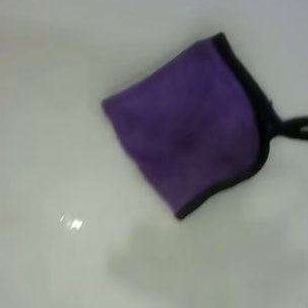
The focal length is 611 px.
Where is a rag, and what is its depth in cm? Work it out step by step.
Location: (188, 127)
Edges: (175, 57), (250, 176)
Span in pixels = sqrt((250 - 175)^2 + (176 - 57)^2) = 141 px
Actual span: about 11.4 cm
Depth = focal length * actual span / span in pixels = 611 * 11.4 / 141 = 49.4 cm
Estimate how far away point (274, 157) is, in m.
0.505
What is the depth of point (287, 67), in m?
0.499
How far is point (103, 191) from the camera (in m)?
0.508
